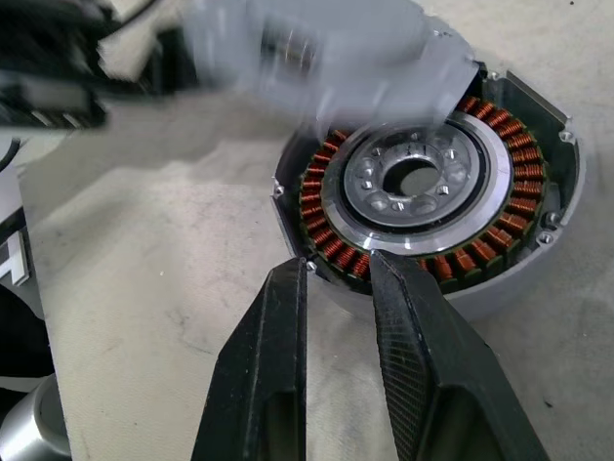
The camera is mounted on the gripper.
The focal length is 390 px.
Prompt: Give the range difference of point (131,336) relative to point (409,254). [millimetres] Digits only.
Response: 61

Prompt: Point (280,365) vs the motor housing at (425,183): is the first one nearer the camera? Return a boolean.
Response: True

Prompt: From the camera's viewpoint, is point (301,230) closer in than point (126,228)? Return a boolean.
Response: True

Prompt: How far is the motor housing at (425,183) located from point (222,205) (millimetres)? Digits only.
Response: 101

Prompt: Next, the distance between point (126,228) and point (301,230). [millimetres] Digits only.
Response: 120

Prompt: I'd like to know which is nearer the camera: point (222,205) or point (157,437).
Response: point (157,437)

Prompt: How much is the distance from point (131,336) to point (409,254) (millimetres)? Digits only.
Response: 133

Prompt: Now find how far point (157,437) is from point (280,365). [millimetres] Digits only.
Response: 115

